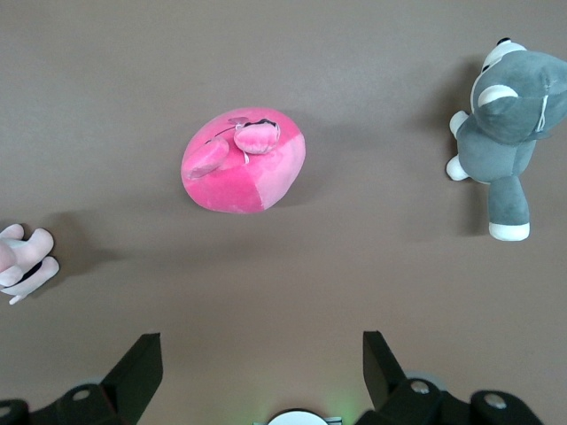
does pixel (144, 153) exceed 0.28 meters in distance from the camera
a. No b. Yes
b
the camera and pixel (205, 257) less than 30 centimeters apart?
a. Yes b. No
b
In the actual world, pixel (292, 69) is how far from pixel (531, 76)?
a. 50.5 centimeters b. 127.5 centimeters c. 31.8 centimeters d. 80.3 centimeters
c
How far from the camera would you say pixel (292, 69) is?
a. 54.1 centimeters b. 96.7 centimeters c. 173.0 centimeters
a
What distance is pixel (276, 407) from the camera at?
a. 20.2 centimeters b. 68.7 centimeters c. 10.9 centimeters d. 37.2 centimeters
b
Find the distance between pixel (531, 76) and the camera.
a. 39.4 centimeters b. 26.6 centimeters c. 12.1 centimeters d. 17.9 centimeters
a
